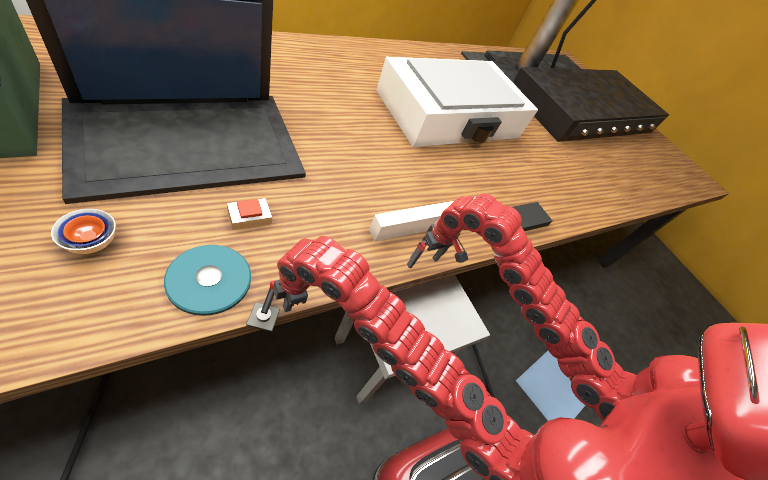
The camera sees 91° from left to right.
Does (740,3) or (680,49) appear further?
(680,49)

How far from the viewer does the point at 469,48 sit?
2.254 metres

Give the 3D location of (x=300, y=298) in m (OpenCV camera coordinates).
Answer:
(-0.181, 0.127, 0.814)

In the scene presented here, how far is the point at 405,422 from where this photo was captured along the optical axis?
5.348ft

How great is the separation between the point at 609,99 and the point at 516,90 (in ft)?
2.283

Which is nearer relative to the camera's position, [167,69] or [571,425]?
[571,425]

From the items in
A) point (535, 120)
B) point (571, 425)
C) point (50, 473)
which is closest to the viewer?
point (571, 425)

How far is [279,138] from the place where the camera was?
4.278 ft

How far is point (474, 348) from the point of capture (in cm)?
191.1

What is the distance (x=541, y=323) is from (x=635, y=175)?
143.5 centimetres

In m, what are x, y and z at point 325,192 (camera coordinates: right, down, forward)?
(-0.193, -0.157, 1.243)

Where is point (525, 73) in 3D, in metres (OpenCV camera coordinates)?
(0.737, -0.868, 1.959)

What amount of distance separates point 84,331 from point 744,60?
3.560 m

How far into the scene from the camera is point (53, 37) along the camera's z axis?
1.000 meters

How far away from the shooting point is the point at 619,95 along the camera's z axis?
83.11 inches

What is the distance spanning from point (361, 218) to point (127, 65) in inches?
32.23

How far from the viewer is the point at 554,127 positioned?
186.9 centimetres

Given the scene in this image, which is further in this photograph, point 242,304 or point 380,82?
point 380,82

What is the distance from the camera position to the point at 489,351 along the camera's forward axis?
1.954m

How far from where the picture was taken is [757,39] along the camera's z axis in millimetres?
2298

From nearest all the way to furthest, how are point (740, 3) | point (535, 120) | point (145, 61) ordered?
point (145, 61)
point (535, 120)
point (740, 3)

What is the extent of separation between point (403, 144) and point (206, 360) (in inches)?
47.41

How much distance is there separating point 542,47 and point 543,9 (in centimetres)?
200.2
